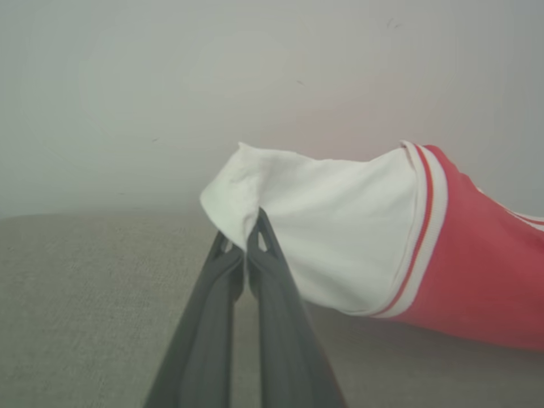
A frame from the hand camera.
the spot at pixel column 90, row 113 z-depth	40.0 cm
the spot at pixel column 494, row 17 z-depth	36.2 cm
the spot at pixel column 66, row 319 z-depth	21.1 cm
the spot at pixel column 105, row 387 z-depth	17.8 cm
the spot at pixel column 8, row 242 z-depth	27.3 cm
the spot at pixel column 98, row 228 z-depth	31.4 cm
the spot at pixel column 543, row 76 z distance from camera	40.8 cm
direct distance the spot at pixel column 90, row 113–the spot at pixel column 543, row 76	68.4 cm
